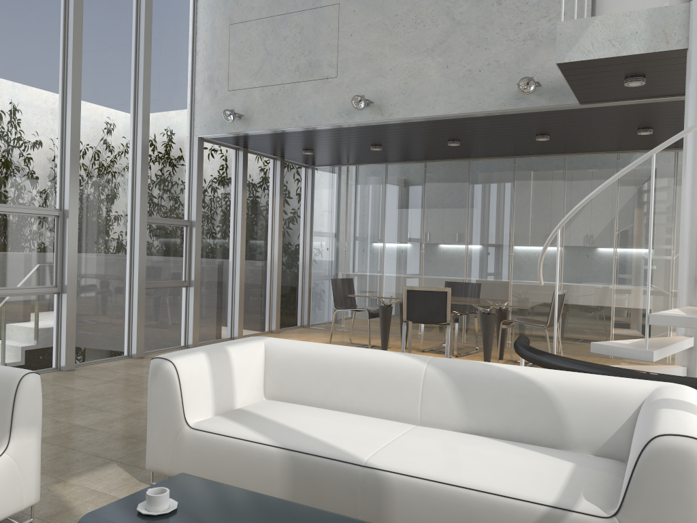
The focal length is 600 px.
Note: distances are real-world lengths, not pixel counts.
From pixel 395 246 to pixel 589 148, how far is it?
311 centimetres

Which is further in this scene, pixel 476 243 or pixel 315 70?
pixel 476 243

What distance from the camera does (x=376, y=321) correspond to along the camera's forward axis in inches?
375

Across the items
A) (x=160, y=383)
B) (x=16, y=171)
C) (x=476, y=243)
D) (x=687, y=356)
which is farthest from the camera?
(x=476, y=243)

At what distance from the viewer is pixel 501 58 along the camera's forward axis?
5825 millimetres

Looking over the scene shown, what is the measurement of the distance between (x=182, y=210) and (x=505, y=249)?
4.44m

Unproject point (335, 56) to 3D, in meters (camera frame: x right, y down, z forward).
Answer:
(-0.14, -2.28, 6.69)

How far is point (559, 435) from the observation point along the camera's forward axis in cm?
288

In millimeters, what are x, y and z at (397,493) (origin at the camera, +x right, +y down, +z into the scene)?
(204, 970, 2526)

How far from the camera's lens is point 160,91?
7.22 meters

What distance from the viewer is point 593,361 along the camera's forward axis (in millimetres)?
7641

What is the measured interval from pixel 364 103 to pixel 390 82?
1.25 feet

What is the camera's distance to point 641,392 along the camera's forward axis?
2783 millimetres

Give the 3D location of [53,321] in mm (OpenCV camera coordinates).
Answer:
(-2963, 605, 6061)

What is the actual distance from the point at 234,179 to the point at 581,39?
5.31 meters

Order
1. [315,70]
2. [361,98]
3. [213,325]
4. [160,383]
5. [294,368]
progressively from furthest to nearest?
[213,325] > [315,70] > [361,98] > [294,368] > [160,383]

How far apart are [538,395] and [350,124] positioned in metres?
4.37

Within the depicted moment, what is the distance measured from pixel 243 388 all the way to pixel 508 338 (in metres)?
5.75

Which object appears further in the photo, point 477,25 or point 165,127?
point 165,127

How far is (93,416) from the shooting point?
4503 mm

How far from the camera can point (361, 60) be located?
21.5 ft

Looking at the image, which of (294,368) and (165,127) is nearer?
(294,368)

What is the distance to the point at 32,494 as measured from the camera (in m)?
2.72
